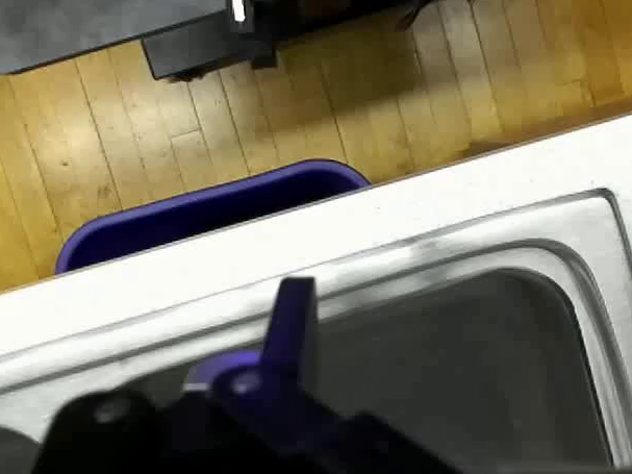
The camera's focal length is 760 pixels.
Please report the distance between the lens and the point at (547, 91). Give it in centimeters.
133.8cm

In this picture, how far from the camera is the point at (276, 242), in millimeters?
520mm

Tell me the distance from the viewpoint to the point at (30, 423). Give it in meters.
0.537m

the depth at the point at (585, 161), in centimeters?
53.2cm

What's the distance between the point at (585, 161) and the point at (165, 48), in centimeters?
88.1cm

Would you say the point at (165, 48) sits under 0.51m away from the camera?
no

